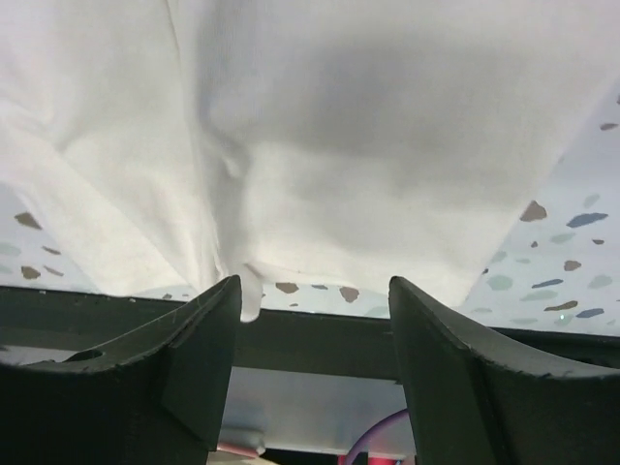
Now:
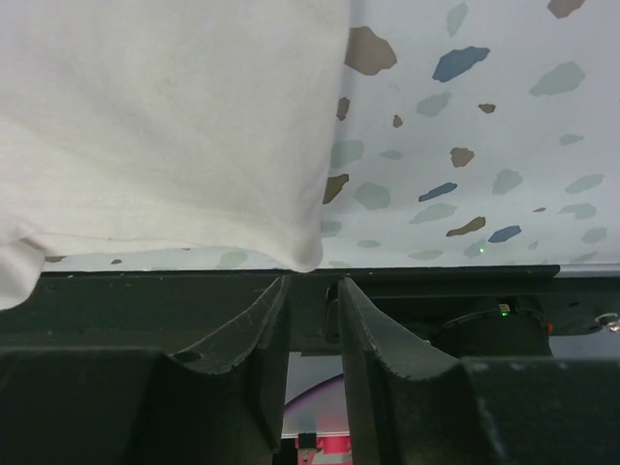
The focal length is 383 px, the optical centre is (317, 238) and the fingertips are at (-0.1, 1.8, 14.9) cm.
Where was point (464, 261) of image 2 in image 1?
[552, 327]
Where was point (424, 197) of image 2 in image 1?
[536, 285]
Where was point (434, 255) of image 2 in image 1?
[530, 321]
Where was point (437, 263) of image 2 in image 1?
[530, 327]
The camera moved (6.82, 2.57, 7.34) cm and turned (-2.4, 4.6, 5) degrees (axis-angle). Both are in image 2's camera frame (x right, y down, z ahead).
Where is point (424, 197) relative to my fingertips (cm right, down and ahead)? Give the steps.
Same point in image 1: (536, 285)
Lens distortion: small
With the camera's turn undone = (536, 285) rotated by (2.4, -4.6, -5) degrees = (499, 250)
Parallax in x = 499 - 424 = 75 px
Pixels from centre = 499 - 317 = 182 px
Depth = (focal length × move right - pixels from centre × move ahead) / parallax = (383 × 6.82 - 182 × 7.34) / 75 = (2612.06 - 1335.88) / 75 = 1276.18 / 75 = 17.0 cm
Right of the camera = (x - centre x) × depth / focal length = (424 - 317) × 17.0 / 383 = 4.7 cm
Down from the camera = (y - centre y) × depth / focal length = (197 - 238) × 17.0 / 383 = -1.8 cm
From the fingertips = (right, down, depth) - fingertips = (4.7, -1.8, 17.0) - (-0.1, 1.8, 14.9) = (4.8, -3.6, 2.1) cm
Is that point where the fingertips would close? no
